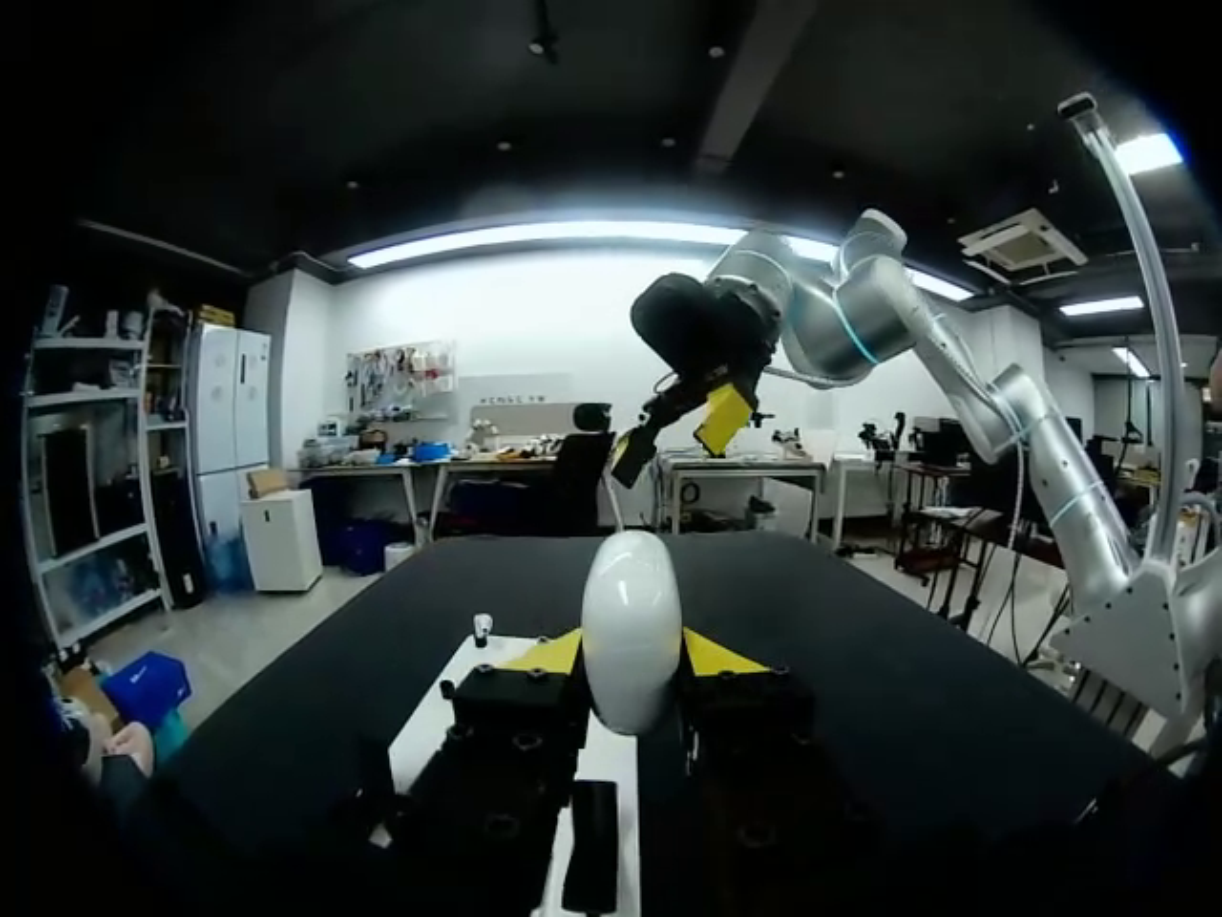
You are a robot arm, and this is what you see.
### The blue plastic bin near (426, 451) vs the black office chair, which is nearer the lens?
The black office chair

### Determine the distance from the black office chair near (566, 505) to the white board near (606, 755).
78.0in

